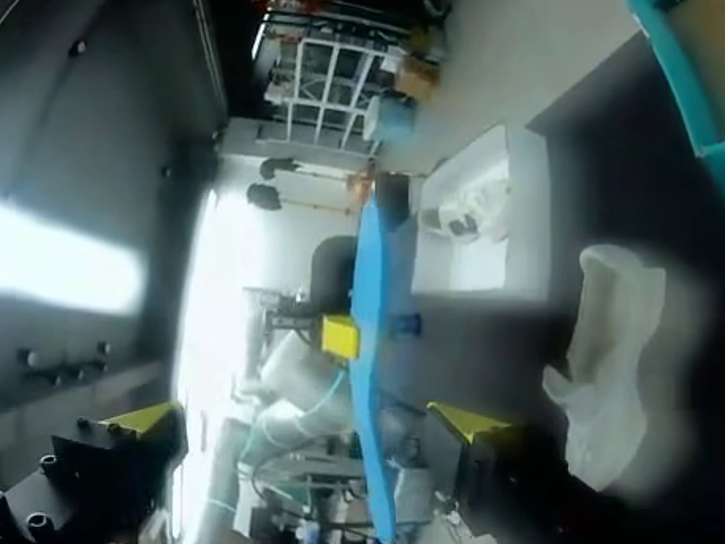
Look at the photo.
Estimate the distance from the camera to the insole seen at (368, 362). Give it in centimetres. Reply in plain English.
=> I'd say 19 cm.
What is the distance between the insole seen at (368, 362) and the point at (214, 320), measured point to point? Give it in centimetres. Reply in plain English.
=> They're about 450 cm apart.
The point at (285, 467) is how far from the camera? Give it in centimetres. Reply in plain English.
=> The camera is 197 cm from the point at (285, 467).
